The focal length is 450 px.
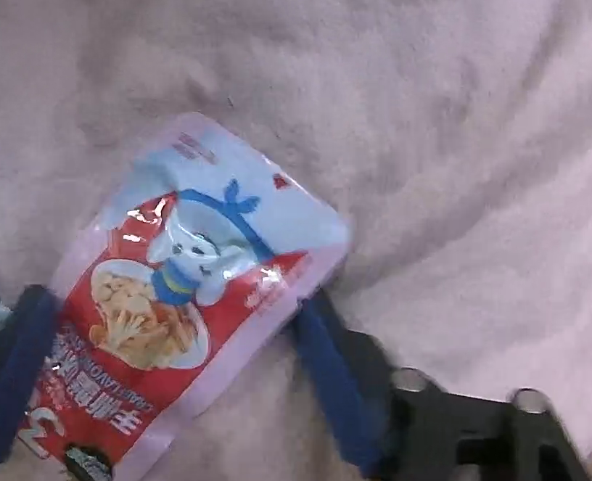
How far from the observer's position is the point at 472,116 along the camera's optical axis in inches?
4.08

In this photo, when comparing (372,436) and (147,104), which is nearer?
(372,436)

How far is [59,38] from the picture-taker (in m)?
0.10

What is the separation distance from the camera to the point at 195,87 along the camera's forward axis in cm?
10.0

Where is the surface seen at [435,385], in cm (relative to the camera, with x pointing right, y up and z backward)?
(3.0, -3.0, -8.6)

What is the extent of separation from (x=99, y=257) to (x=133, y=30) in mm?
58

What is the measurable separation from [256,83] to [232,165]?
0.82 inches

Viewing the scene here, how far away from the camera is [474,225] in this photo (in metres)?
0.10

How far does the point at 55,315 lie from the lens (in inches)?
3.78

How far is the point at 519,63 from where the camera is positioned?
4.07 inches

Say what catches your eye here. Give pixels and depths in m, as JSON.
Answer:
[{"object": "bedsheet", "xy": [446, 23], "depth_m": 0.103}]

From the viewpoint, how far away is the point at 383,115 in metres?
0.10

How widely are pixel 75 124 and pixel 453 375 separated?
114 millimetres

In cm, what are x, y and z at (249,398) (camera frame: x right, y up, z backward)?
(-0.9, -3.8, -10.2)

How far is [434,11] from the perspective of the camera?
10.2 centimetres

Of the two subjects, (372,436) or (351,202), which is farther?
(351,202)

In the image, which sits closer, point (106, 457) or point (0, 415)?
point (0, 415)

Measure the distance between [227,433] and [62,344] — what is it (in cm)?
4.6
